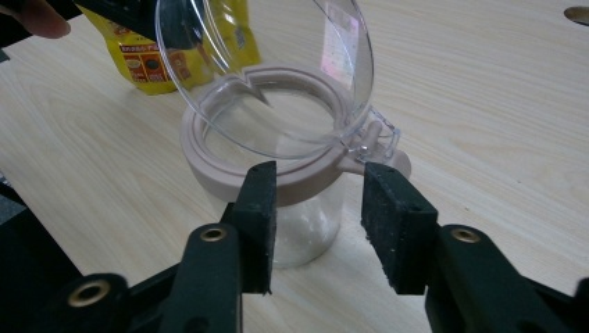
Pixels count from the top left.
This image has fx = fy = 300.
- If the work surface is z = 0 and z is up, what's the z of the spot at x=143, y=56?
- 4.0 centimetres
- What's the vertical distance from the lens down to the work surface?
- 18.8 centimetres
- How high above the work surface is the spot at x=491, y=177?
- 0.0 centimetres
